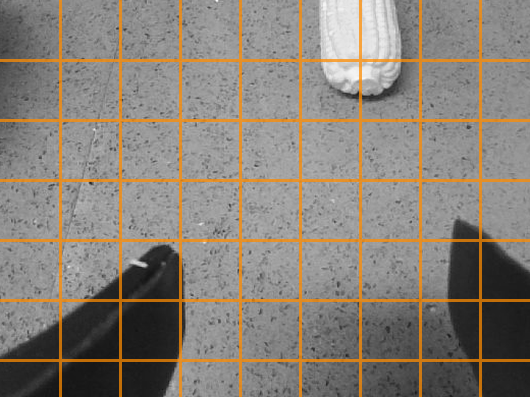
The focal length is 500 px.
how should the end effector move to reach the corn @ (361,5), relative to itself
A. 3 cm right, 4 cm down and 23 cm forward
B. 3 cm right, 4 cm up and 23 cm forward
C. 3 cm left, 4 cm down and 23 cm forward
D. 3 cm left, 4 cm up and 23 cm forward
B
